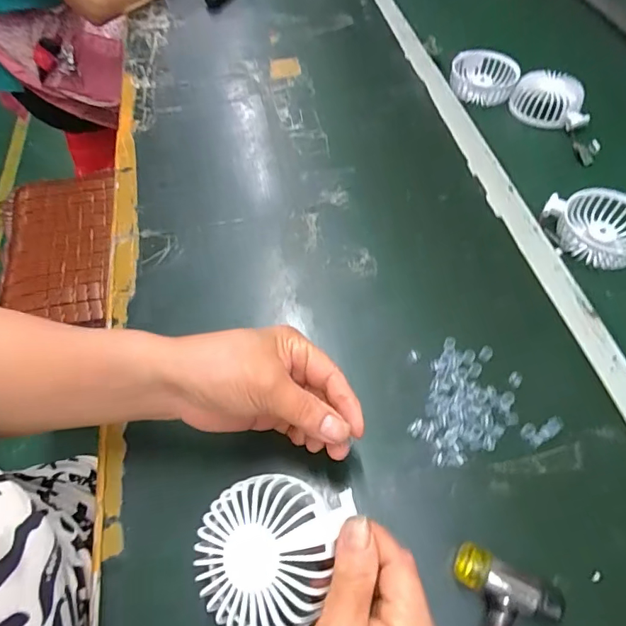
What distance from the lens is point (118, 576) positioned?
0.978 feet

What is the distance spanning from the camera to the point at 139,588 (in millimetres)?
294

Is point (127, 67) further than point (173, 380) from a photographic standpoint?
Yes

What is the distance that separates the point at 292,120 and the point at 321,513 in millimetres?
476

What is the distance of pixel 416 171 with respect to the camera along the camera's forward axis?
1.670 ft

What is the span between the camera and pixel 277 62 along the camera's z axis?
0.643 m

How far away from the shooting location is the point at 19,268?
0.693m

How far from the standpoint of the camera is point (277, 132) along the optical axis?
55.4cm

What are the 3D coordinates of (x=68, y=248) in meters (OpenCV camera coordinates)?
(-0.384, -0.102, 0.705)

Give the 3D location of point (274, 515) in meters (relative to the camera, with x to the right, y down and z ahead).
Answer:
(-0.022, 0.117, 0.256)

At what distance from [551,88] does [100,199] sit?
0.697 metres

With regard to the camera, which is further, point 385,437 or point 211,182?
point 211,182

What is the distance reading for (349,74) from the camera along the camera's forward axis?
62.6 cm

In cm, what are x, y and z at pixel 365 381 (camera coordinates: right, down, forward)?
(4.4, 5.7, 37.1)

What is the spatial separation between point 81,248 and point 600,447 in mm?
712

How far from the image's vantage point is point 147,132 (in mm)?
569

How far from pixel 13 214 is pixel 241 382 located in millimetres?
700

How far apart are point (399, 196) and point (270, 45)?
1.259 ft

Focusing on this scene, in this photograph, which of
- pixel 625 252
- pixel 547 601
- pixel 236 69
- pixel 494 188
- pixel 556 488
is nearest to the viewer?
pixel 547 601

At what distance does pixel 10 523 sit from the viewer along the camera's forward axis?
0.821 feet

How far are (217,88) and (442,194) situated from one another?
34.4cm

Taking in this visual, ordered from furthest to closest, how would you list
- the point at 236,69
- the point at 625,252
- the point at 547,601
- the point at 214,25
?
the point at 214,25 > the point at 236,69 > the point at 625,252 > the point at 547,601

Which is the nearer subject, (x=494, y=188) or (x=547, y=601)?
(x=547, y=601)
